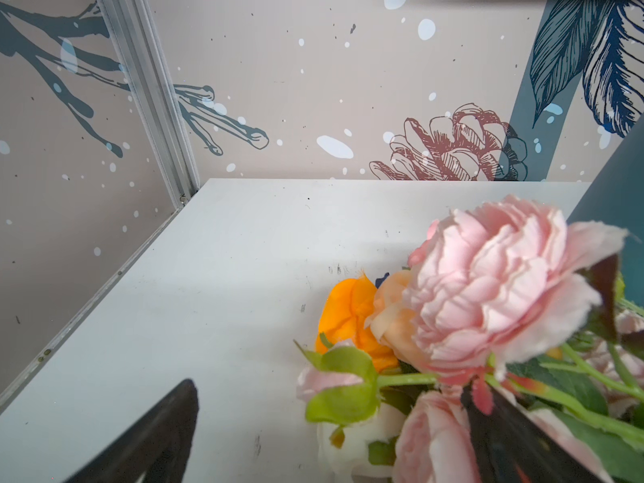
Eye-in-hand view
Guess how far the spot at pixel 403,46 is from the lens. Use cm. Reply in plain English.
The spot at pixel 403,46 appears at a camera distance of 37.9cm.
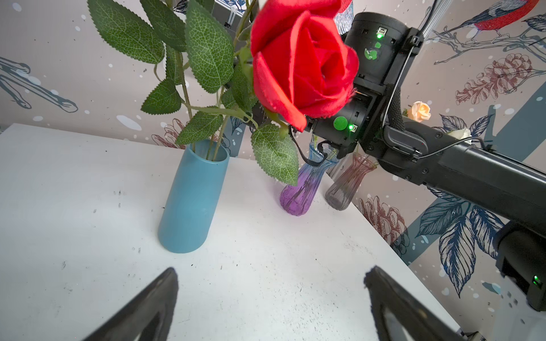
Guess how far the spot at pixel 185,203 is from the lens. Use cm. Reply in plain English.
The spot at pixel 185,203 appears at a camera distance of 33.3cm.
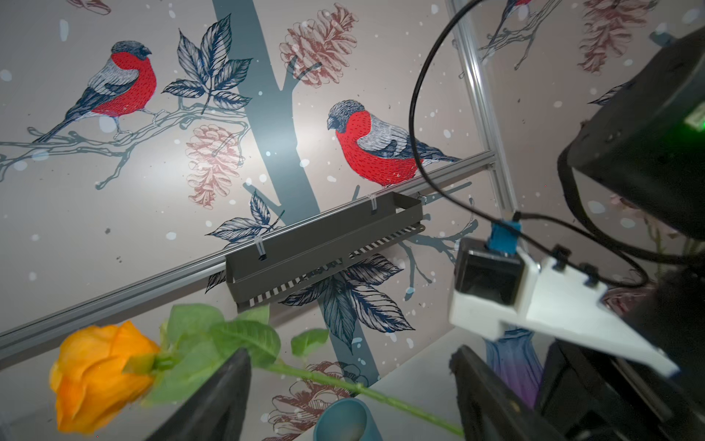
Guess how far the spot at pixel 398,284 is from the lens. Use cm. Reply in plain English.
The spot at pixel 398,284 appears at a camera distance of 69.3cm.
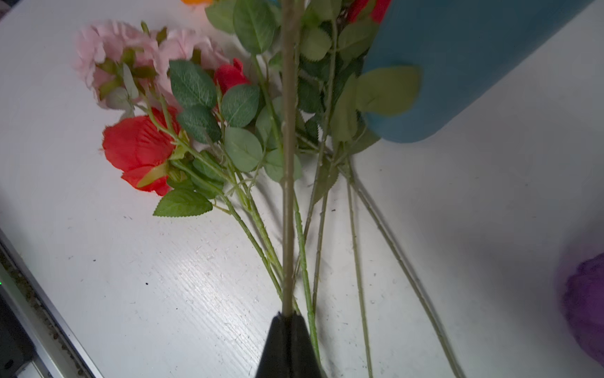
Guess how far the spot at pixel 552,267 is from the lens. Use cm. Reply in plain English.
The spot at pixel 552,267 appears at a camera distance of 24.2cm.
